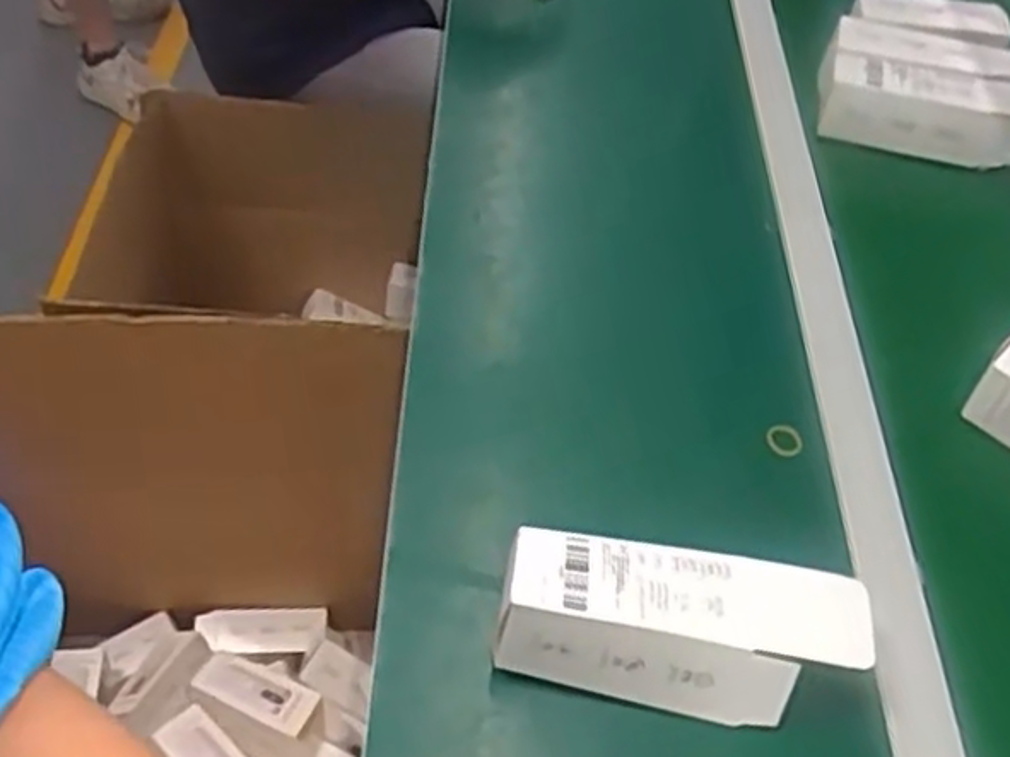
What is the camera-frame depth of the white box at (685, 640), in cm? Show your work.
Edges: (502, 596), (876, 662)
Real size across the line of sight ≈ 21.5 cm
Apparent size = √((876 - 502)² + (662 - 596)²) = 380 px
Focal length ≈ 1080 px
Distance from the camera = focal length × real size / apparent size = 1080 × 21.5 / 380 = 61.1 cm
